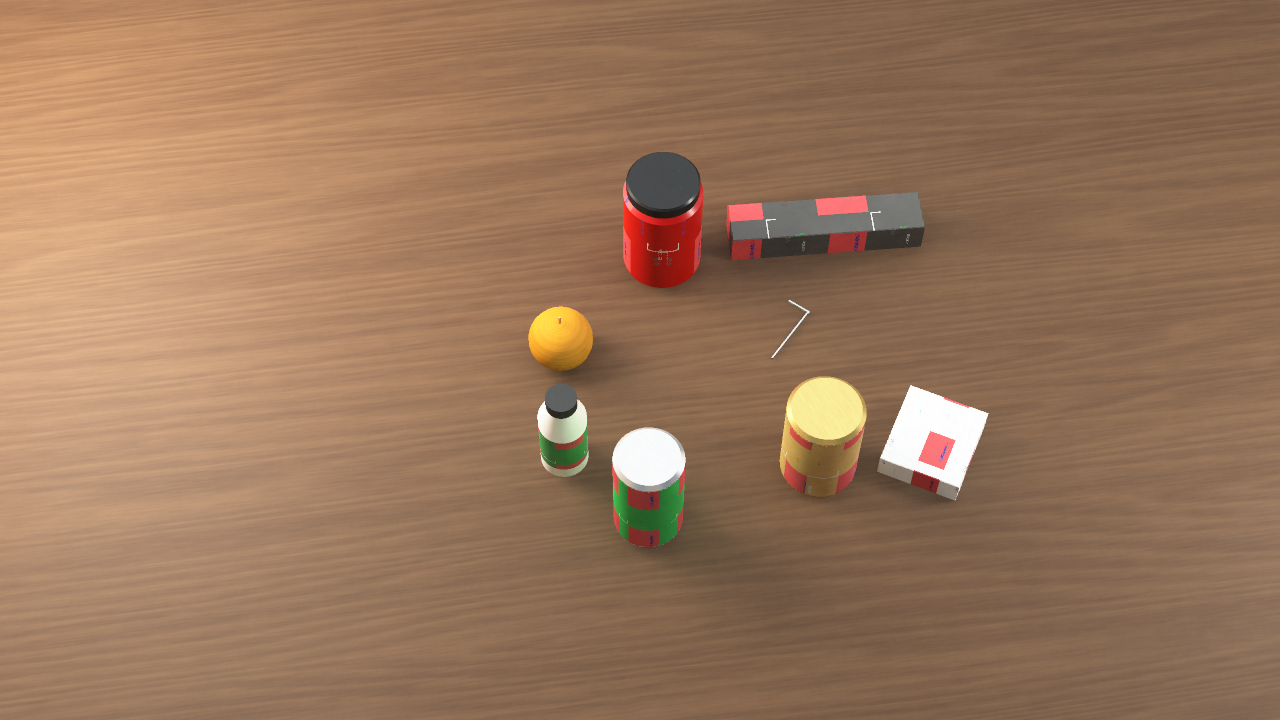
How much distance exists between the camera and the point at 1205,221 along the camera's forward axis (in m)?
2.069

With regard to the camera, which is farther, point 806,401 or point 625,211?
point 625,211

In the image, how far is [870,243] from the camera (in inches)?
80.22

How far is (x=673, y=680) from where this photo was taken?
180.2 centimetres

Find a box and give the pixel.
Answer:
[825, 225]

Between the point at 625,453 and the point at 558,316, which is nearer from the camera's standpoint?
the point at 625,453

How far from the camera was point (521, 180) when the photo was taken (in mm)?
2095

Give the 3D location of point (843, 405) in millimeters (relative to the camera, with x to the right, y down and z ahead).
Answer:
(188, 42, 1826)

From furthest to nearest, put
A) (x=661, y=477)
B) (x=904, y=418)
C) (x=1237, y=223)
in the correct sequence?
1. (x=1237, y=223)
2. (x=904, y=418)
3. (x=661, y=477)

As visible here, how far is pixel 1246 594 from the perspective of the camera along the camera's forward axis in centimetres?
184.8

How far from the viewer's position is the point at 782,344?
1986 mm

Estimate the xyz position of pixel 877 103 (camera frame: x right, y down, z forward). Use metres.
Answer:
(0.258, -0.279, 2.150)

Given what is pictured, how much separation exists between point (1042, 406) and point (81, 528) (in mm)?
938

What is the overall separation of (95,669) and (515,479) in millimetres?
425

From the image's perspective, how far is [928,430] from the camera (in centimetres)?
190.6

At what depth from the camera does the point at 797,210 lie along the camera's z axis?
6.664 feet

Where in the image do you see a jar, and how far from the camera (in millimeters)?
[662,219], 1922 millimeters

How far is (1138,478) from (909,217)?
35.1cm

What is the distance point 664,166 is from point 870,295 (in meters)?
0.259
